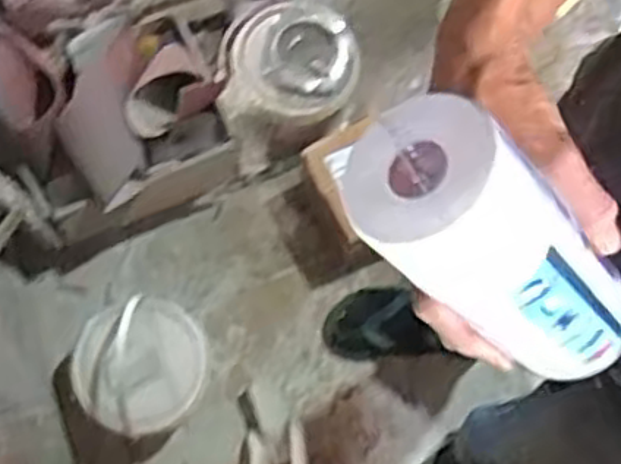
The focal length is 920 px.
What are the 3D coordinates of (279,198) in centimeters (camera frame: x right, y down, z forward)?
(-5.0, -5.3, 145.4)

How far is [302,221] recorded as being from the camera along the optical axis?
1442mm

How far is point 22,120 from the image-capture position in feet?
3.764

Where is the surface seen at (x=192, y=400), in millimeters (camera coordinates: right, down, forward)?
(-157, 224, 1221)

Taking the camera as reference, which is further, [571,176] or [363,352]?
[363,352]

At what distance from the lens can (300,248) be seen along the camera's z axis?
1428 mm

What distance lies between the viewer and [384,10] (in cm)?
155.7

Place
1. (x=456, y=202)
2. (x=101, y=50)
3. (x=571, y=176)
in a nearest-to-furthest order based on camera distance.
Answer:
(x=456, y=202) → (x=571, y=176) → (x=101, y=50)

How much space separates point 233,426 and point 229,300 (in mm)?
186

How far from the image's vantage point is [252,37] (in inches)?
52.97

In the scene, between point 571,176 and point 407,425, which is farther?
point 407,425

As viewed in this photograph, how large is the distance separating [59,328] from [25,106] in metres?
0.353

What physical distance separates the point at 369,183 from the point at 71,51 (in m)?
1.000

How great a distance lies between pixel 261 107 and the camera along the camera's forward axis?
132.1 centimetres

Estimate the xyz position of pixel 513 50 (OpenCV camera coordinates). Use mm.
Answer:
(92, -82, 427)

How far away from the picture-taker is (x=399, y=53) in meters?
1.535

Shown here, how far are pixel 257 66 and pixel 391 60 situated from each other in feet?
0.972

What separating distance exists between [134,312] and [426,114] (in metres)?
0.919

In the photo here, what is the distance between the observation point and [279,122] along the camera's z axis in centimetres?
134.1

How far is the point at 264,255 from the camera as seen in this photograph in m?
1.414

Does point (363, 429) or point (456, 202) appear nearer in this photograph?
point (456, 202)

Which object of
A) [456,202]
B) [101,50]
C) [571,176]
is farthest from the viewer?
[101,50]

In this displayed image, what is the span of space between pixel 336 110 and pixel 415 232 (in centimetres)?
106.7
